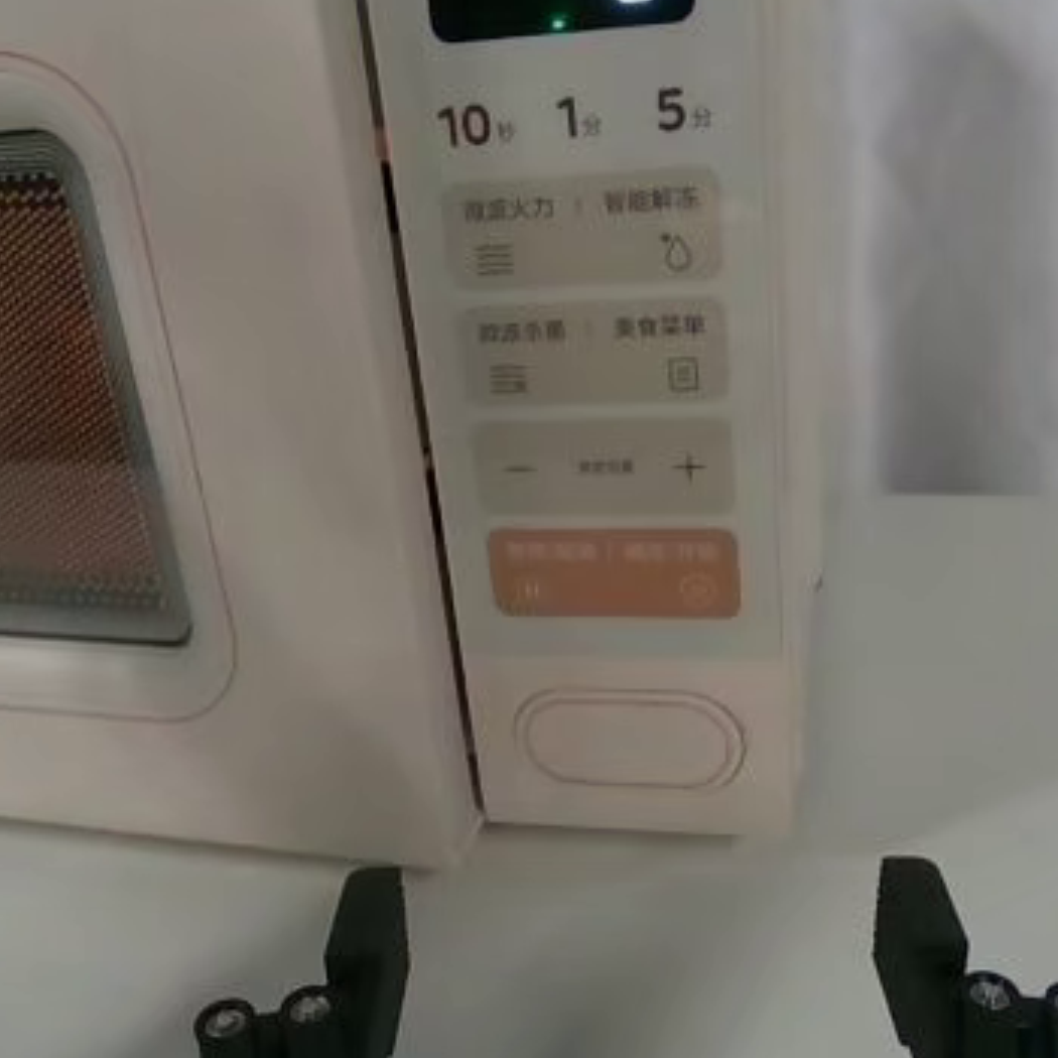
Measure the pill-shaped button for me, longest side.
5.6 cm, roughly.
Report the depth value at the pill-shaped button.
It's roughly 29.5 cm from the lens.
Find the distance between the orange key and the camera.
27.6 cm.
